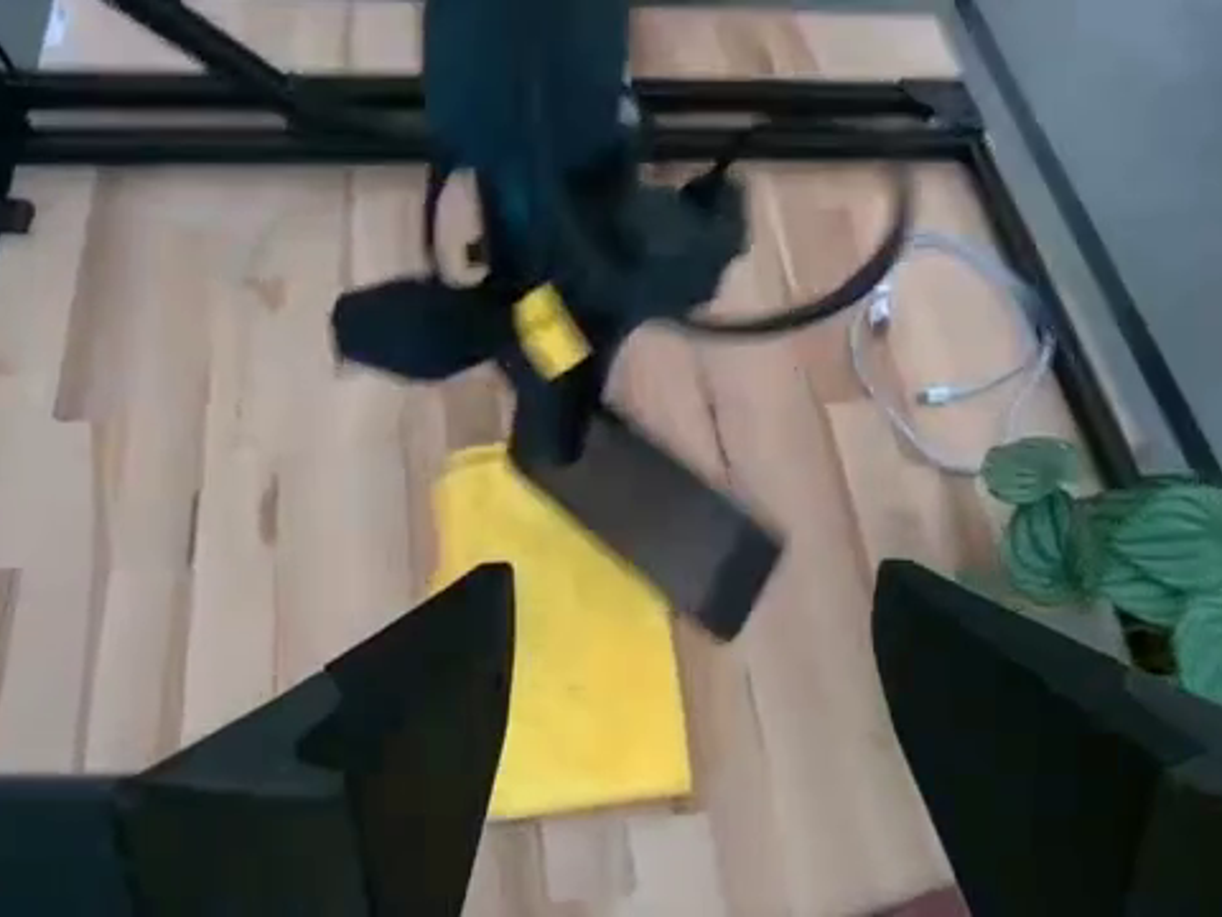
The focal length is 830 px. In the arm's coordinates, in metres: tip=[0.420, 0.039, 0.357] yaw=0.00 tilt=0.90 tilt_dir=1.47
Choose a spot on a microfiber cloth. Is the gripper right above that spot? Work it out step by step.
Microfiber cloth: at (596, 752)
Where the gripper would land: (555, 861)
Error right in the image ≈ 0.018 m
Error up in the image ≈ 0.049 m
Image right, in the arm's axes = (cos(yaw), sin(yaw)) = (cos(0.00), sin(0.00)) = (1.000, 0.000)
Image up, in the arm's axes = (-sin(yaw), cos(yaw)) = (0.000, 1.000)
Move = error right × image right + error up × image up = 0.018 × (1.000, 0.000) + 0.049 × (0.000, 1.000) = (0.018, 0.049) m
Target = tip + move = (0.420, 0.039) + (0.018, 0.049) = (0.438, 0.088) m
Length of the move = √(0.018² + 0.049²) = 0.052 m
Lined up (within 0.02 m)? 0.052 ≥ 0.02, so no
